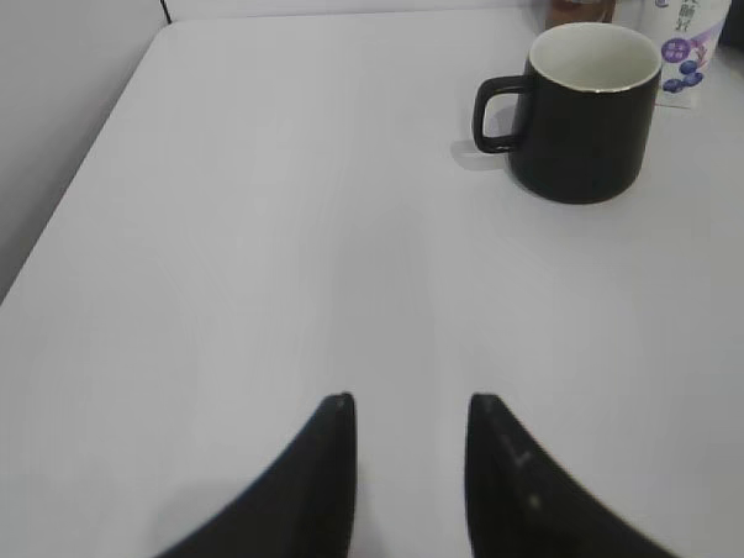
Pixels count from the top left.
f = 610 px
1. Move the end effector until it points at the black cup at (571, 110) — how far in each direction, sideways and vertical?
A) right by 10 centimeters, up by 4 centimeters
B) right by 10 centimeters, down by 4 centimeters
C) left by 10 centimeters, down by 4 centimeters
D) left by 10 centimeters, up by 4 centimeters
A) right by 10 centimeters, up by 4 centimeters
2. What is the depth gap between the gripper fingertips and the black cup at (571, 110), along the approach direction only?
A) 14 centimeters
B) 27 centimeters
C) 7 centimeters
D) 56 centimeters
B) 27 centimeters
